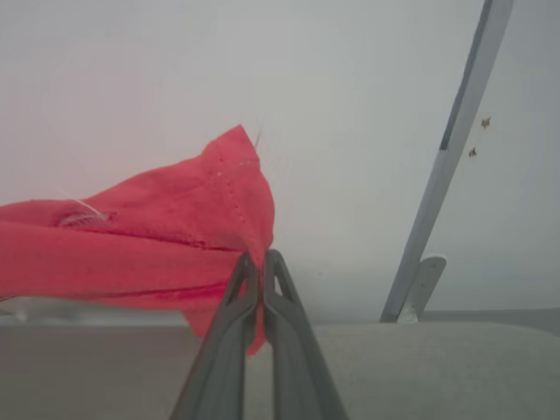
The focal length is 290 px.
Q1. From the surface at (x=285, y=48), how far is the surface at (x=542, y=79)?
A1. Roughly 28.3 cm.

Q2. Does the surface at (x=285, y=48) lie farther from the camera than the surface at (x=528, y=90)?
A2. No.

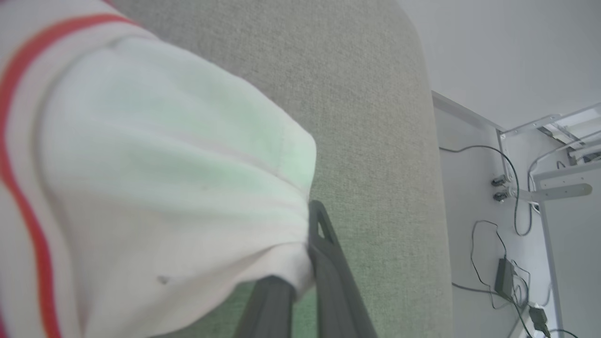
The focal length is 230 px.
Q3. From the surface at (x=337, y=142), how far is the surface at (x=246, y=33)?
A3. Roughly 11.1 cm.

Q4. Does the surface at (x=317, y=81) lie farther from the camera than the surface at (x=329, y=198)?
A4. Yes.

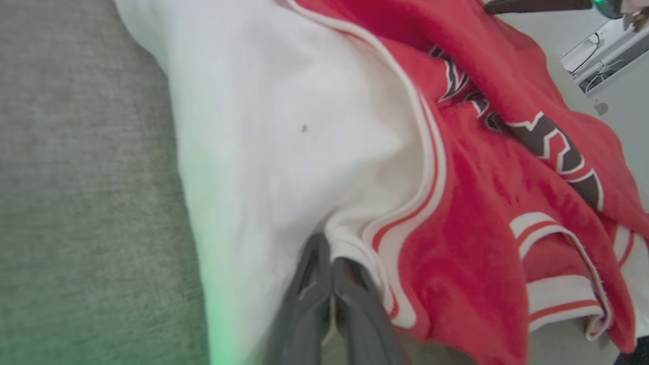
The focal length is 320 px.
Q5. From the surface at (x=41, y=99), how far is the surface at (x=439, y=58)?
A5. Roughly 15.6 cm.

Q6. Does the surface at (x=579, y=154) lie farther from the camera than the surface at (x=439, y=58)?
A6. Yes.

